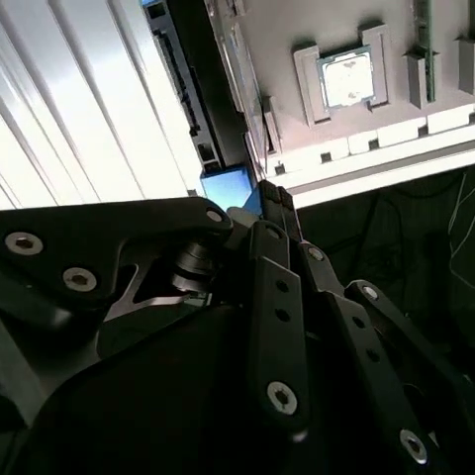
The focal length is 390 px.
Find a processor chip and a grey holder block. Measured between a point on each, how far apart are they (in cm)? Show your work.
Processor chip: at (347, 71), depth ≈ 27.3 cm
Grey holder block: at (306, 56), depth ≈ 27.0 cm
Offset across the image ≈ 3.1 cm
Depth offset = 27.3 − 27.0 = 0.3 cm
Distance = √(offset across the image² + depth offset²) = √(3.1² + 0.3²) = 3.1 cm
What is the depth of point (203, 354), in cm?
7.6
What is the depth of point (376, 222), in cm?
131.1
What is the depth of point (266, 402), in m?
0.062
